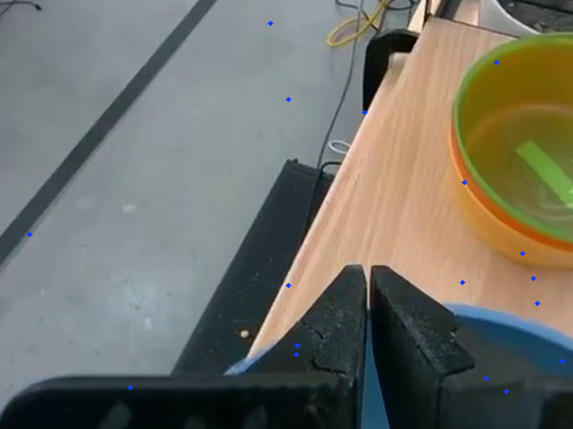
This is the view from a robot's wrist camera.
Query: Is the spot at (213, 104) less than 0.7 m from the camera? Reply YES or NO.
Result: NO
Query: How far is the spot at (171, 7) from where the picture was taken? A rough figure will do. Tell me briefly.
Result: 1.8 m or so.
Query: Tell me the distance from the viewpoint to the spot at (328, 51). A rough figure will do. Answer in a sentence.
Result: The depth is 1.6 m.
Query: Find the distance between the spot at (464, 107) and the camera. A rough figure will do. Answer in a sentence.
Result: The spot at (464, 107) sits about 0.2 m away.
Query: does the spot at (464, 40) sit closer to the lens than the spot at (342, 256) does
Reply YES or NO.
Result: NO
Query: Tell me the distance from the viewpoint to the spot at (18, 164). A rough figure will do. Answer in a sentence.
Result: It's about 1.6 m away.
